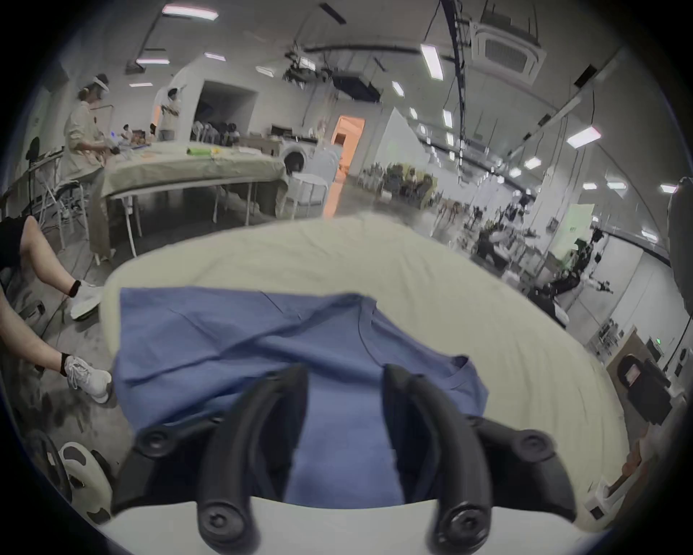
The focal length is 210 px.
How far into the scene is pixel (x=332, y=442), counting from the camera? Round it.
13 cm

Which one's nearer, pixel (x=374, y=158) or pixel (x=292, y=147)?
pixel (x=292, y=147)

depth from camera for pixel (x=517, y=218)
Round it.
279 cm

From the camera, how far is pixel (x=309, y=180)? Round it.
155 cm

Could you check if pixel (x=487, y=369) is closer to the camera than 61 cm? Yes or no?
yes

